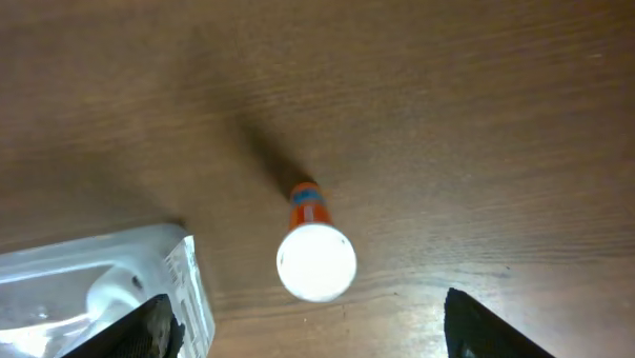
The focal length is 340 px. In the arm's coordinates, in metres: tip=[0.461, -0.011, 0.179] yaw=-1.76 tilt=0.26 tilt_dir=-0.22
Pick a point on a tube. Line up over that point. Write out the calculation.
Tube: at (316, 258)
Where the gripper would land: (294, 249)
Offset right in the picture ~ 0.009 m
Offset up in the picture ~ -0.003 m
Picture right, in the arm's axes = (cos(yaw), sin(yaw)) = (cos(-1.76), sin(-1.76)) = (-0.188, -0.982)
Picture up, in the arm's axes = (-sin(yaw), cos(yaw)) = (0.982, -0.188)
Move = offset right * picture right + offset up * picture up = 0.009 * (-0.188, -0.982) + (-0.003) * (0.982, -0.188) = (-0.005, -0.008) m
Target = tip + move = (0.461, -0.011) + (-0.005, -0.008) = (0.456, -0.019) m
Length of the move = sqrt((-0.005)**2 + (-0.008)**2) = 0.009 m
Lined up already (within 0.02 m)? 0.009 < 0.02, so yes
